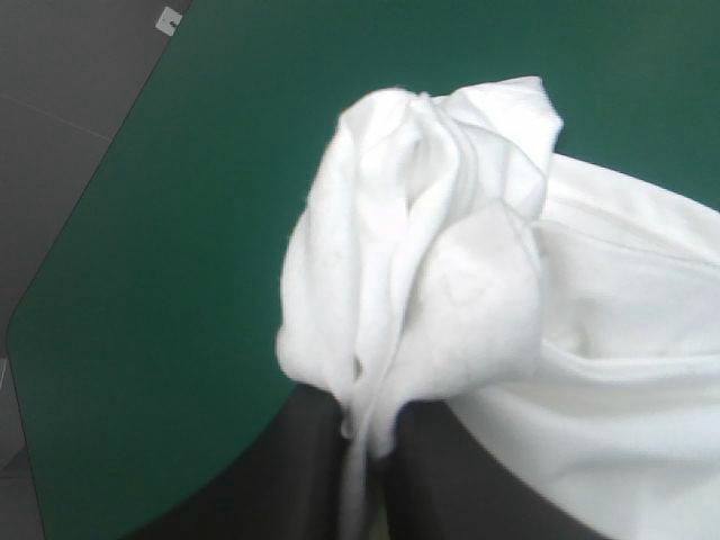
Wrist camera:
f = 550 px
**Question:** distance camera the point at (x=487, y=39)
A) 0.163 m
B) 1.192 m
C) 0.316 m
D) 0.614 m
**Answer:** C

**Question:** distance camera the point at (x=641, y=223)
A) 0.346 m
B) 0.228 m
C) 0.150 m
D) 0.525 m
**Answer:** B

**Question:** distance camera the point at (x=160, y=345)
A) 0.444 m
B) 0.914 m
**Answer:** A

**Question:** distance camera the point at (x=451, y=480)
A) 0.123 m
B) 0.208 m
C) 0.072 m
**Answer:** C

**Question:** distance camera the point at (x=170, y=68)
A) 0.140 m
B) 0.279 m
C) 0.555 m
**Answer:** C

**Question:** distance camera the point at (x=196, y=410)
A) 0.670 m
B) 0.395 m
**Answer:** B

